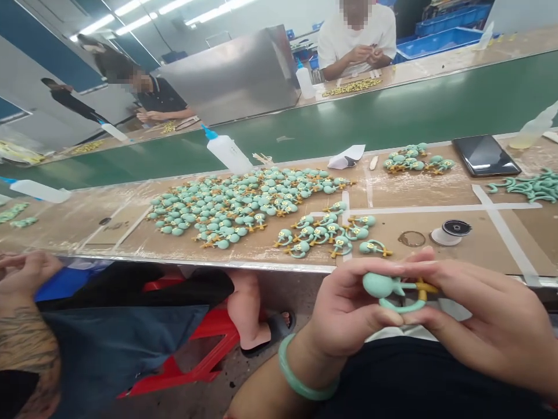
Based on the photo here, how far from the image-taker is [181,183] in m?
0.770

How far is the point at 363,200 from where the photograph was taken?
15.23 inches

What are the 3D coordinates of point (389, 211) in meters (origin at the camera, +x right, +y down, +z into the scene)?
(0.223, 0.004, 0.341)

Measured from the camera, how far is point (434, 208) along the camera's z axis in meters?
0.310

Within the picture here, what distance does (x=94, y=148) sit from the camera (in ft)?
6.251

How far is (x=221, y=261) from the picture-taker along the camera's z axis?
0.432 meters

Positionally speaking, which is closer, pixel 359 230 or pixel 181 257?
pixel 359 230

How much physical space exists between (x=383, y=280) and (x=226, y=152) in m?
0.556

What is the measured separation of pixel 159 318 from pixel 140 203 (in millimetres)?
510

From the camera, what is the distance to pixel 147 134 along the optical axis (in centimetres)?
166.4

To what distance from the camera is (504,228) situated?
9.59 inches

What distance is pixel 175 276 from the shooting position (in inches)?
39.77

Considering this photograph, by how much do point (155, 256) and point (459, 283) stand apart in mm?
615

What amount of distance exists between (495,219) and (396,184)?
0.187 meters

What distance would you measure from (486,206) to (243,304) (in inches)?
31.67

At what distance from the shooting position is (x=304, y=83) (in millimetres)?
933

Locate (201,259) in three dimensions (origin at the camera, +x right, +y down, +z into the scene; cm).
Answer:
(-17.2, 15.2, 45.6)

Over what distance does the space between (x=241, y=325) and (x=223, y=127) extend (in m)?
1.367

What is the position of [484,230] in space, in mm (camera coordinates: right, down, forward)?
(337, 45, 253)

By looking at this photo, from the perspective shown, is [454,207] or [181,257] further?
[181,257]
